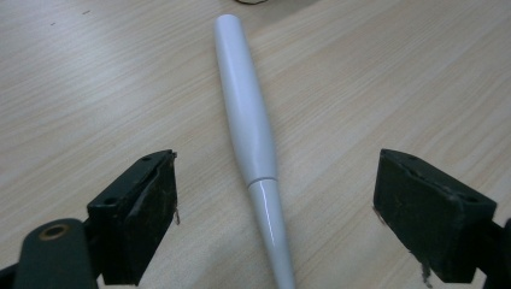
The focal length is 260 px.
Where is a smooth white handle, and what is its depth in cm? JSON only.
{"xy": [248, 123], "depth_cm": 16.2}
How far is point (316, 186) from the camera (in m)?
0.153
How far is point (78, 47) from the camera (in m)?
0.238
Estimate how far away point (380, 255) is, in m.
0.130
